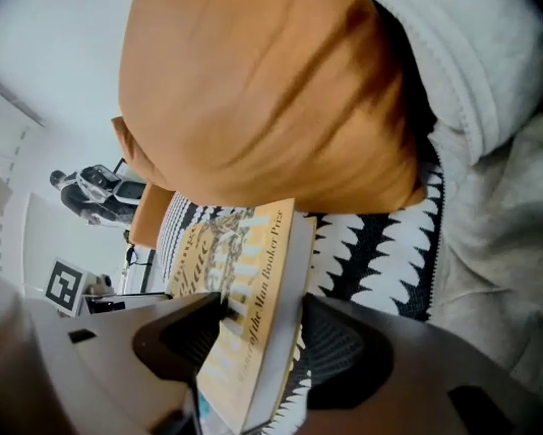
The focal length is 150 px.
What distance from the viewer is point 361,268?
0.416 ft

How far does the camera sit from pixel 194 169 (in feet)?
0.68

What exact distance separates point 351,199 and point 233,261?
115 millimetres

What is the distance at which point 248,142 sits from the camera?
0.12 metres

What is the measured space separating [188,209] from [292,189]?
45.4cm

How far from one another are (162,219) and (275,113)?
1.00m

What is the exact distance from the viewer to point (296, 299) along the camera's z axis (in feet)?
0.28

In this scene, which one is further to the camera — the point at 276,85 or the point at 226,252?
the point at 226,252

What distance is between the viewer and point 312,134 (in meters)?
0.10

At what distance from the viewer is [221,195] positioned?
0.792 ft

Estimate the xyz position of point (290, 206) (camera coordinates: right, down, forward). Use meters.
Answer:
(0.012, -0.007, 0.096)

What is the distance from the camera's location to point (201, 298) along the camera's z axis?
7.7 centimetres

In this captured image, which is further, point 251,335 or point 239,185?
point 239,185

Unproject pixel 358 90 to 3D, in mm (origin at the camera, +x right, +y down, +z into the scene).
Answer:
(52, -75, 69)

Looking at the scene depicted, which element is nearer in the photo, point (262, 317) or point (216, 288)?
point (262, 317)

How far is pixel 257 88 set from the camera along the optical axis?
0.09 meters

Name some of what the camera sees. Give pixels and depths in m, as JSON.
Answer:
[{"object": "book", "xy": [243, 308], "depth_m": 0.086}]

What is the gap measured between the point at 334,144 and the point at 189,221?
0.46 metres
